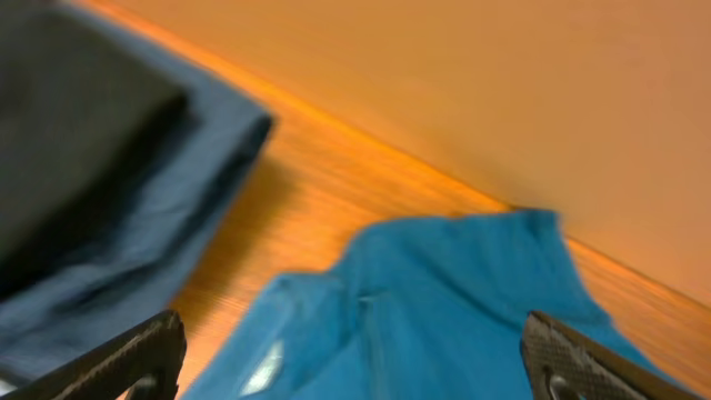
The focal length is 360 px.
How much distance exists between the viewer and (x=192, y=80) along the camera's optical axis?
279mm

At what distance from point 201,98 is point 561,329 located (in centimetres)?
27.7

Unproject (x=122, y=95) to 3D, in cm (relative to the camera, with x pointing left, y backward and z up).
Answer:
(15.0, -23.1, 6.9)

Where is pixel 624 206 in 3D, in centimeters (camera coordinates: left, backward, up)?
(-29.2, -38.7, -0.5)

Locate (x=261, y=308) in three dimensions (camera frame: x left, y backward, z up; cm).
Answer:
(8.2, -31.6, -9.4)

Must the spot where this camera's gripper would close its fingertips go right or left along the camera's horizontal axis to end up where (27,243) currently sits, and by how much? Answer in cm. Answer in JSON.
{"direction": "left", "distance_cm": 17.9}

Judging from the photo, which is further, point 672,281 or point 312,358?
point 672,281

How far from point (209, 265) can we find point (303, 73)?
0.751 ft

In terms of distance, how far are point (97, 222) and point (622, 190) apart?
469mm

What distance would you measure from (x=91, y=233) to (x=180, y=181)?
0.217 ft

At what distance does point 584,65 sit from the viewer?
0.28 metres

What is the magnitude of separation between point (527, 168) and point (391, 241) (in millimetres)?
170

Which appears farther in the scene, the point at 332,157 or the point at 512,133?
the point at 332,157

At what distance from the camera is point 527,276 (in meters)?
0.42

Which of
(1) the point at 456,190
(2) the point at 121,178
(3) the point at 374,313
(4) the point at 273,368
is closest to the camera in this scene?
(2) the point at 121,178

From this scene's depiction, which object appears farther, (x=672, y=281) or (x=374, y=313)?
(x=672, y=281)

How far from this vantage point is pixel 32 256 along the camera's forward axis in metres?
0.20

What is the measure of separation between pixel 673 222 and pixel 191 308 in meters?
0.49

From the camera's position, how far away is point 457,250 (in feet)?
1.34

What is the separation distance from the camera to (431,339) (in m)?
0.35

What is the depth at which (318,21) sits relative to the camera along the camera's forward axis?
1.111 ft

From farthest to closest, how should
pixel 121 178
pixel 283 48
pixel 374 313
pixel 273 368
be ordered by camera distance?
pixel 283 48
pixel 374 313
pixel 273 368
pixel 121 178

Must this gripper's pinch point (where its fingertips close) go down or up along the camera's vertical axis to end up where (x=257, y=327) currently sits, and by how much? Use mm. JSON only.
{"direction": "down", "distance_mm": 75}

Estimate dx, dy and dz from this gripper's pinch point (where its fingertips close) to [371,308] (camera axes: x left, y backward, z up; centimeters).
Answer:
(-1.7, -25.3, -7.0)

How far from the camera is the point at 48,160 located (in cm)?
20.7

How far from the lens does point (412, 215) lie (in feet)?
1.38

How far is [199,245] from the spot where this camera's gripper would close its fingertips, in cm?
21.1
